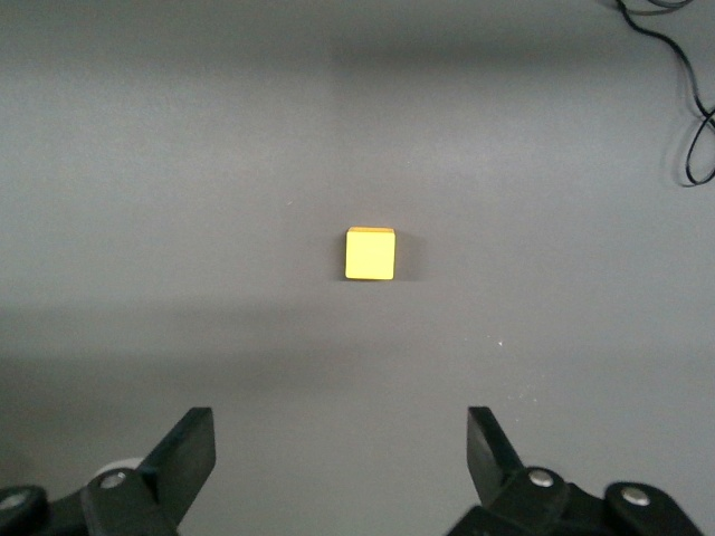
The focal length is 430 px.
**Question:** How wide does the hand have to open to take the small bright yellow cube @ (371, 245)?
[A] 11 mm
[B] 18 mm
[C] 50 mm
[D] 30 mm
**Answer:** C

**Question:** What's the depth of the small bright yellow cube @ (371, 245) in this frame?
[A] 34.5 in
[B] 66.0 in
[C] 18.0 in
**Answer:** C

